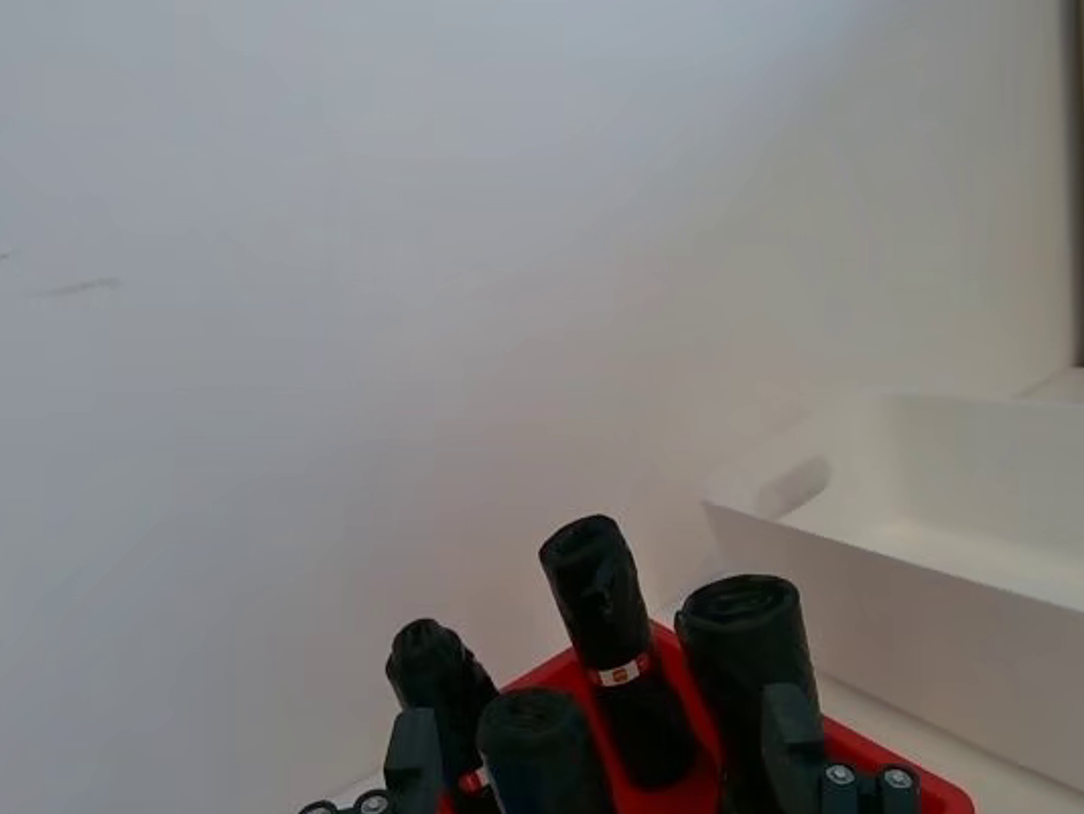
teleop here, will the black cylinder seen at (589,563) fit between the pads at 4 inches open?
[1] No [2] Yes
2

Checking: how far is the black cylinder seen at (589,563) from my camera right now?
[1] 9.4 inches [2] 15.6 inches
2

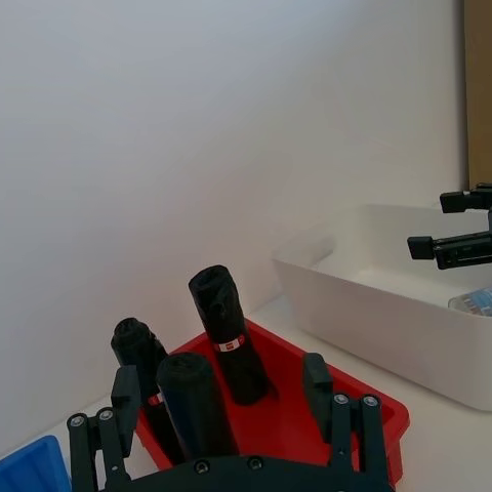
Checking: how far is the white box seen at (358,291) from my camera right now?
[1] 10.6 inches [2] 16.3 inches
2

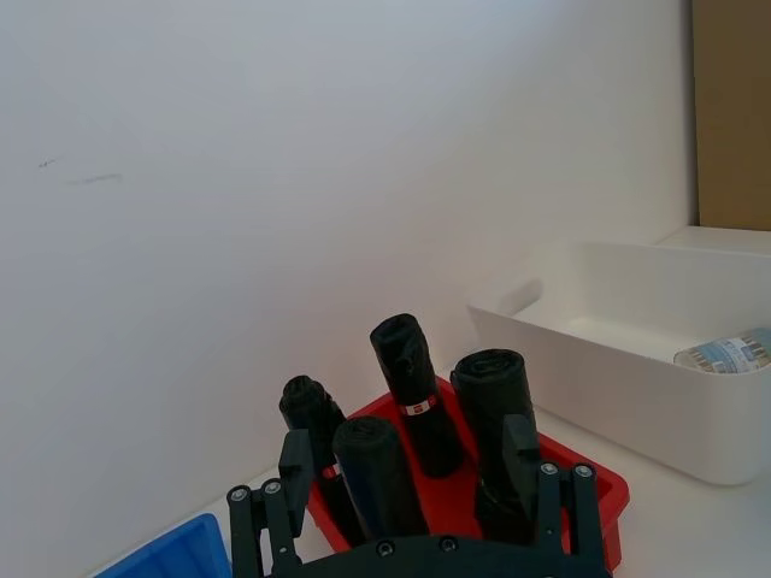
Checking: how far is the black cylinder seen at (398,340) from my camera right now?
[1] 8.4 inches [2] 15.5 inches
2

